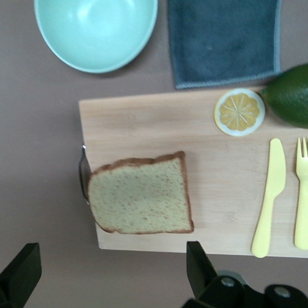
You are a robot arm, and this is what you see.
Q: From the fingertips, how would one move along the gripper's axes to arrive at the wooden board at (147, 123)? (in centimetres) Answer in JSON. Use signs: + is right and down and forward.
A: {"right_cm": 3.6, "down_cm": -8.2, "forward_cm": 17.6}
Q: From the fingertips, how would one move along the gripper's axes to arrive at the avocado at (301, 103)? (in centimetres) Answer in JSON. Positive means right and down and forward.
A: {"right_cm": 17.8, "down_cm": -10.0, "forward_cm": 8.5}
